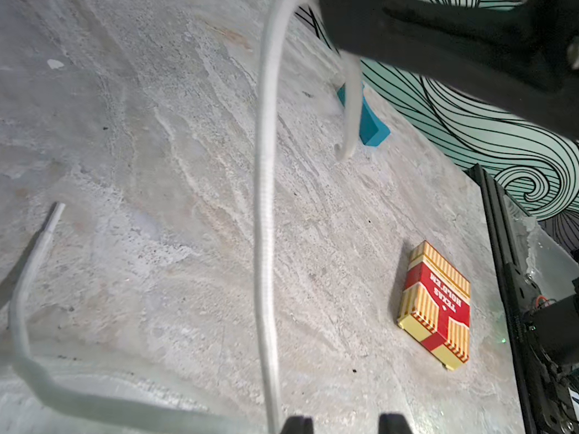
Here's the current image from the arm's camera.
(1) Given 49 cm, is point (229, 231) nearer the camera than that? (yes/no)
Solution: Yes.
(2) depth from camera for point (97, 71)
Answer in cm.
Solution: Approx. 26.9 cm.
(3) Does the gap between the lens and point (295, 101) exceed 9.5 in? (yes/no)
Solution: Yes.
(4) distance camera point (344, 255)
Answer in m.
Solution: Approx. 0.304 m.
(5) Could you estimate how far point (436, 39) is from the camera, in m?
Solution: Approx. 0.093 m.
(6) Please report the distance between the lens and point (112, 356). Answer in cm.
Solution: Approx. 18.5 cm.
